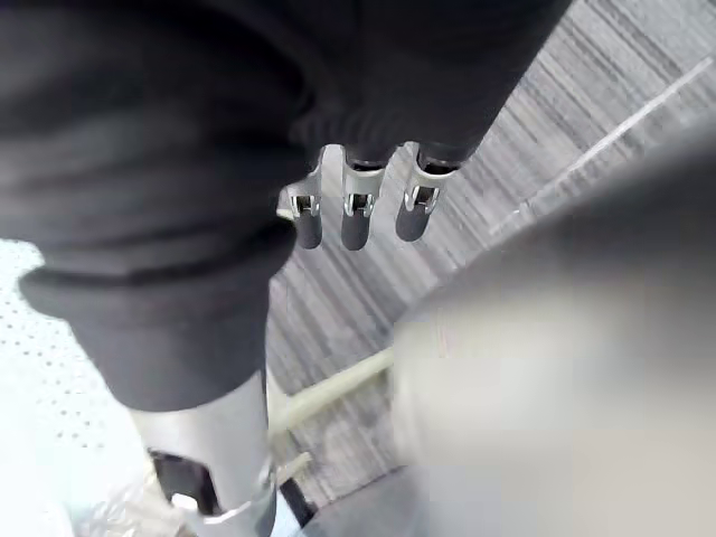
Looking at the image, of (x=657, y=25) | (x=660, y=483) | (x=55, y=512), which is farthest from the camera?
(x=657, y=25)

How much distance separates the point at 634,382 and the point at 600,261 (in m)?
0.028

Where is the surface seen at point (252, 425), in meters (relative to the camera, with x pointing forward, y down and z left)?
(0.076, 0.032, 0.021)

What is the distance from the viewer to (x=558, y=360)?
0.082 meters

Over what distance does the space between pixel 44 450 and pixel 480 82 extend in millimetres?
325

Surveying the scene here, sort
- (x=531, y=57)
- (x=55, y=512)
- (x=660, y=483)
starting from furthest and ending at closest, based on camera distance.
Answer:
(x=55, y=512) → (x=660, y=483) → (x=531, y=57)

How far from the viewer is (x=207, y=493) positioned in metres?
0.073

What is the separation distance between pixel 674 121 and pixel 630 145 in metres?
0.052

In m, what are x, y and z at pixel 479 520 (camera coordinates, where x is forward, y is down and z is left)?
(0.141, 0.100, -0.055)

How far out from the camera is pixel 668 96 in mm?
420

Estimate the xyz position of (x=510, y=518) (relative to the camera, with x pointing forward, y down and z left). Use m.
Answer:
(0.132, 0.092, -0.064)

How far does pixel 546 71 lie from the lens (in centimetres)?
47.8

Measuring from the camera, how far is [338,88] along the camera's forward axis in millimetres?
64

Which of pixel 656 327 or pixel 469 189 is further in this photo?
pixel 469 189

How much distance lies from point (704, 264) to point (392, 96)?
0.238ft

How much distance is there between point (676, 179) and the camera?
7.9cm

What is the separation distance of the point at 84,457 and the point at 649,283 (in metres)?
0.324

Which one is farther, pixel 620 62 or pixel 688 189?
pixel 620 62

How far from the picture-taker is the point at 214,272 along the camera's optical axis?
0.180 ft

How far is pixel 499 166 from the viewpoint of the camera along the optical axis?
0.523 meters

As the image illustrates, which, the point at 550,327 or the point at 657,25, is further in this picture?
the point at 657,25

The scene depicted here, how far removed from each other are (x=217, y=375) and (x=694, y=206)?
0.350 ft

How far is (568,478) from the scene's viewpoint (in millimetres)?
114
